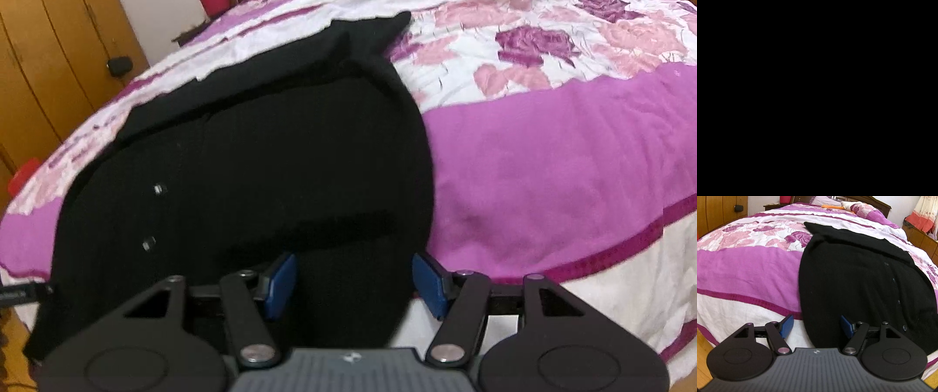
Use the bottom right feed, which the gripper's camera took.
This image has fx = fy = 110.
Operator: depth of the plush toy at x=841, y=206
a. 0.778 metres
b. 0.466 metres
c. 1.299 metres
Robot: c
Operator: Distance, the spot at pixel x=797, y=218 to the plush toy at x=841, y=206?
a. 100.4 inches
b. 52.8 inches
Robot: b
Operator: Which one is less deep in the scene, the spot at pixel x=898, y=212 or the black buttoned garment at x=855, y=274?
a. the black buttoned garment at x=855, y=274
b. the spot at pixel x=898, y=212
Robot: a
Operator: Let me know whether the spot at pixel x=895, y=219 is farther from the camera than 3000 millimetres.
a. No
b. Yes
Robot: a
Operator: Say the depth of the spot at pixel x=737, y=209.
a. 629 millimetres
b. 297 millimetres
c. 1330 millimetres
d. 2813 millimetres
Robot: c
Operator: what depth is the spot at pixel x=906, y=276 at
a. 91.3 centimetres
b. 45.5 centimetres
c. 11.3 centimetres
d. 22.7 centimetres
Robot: d
